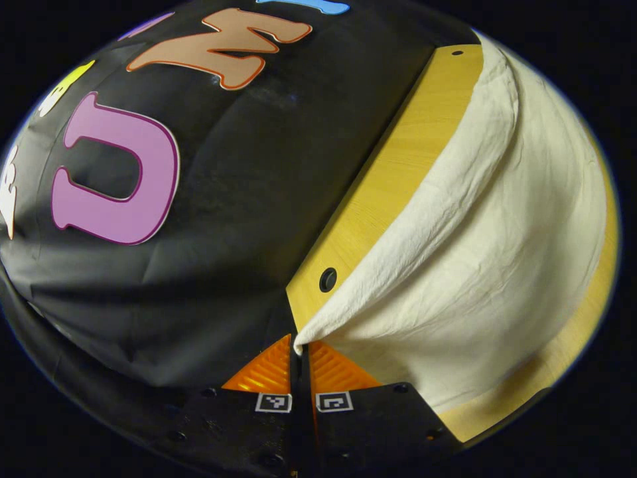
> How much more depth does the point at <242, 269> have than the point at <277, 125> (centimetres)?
Something like 11.4 centimetres.
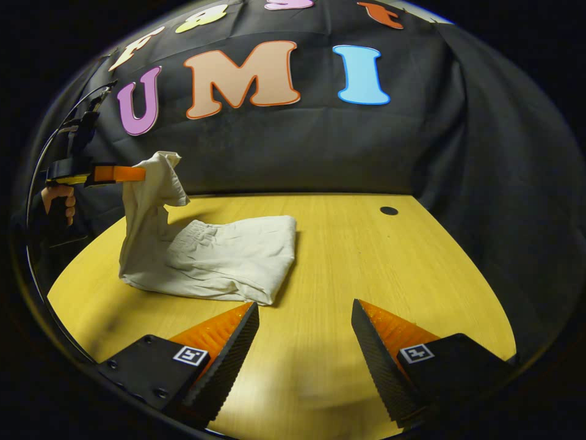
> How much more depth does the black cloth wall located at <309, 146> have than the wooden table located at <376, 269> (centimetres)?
Something like 25.3 centimetres.
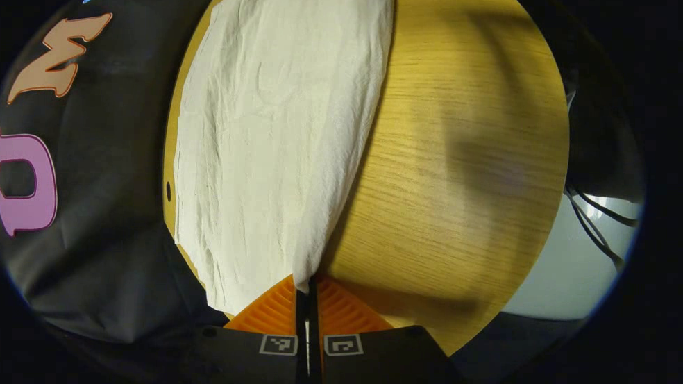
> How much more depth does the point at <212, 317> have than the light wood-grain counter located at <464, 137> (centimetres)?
Something like 46.8 centimetres.
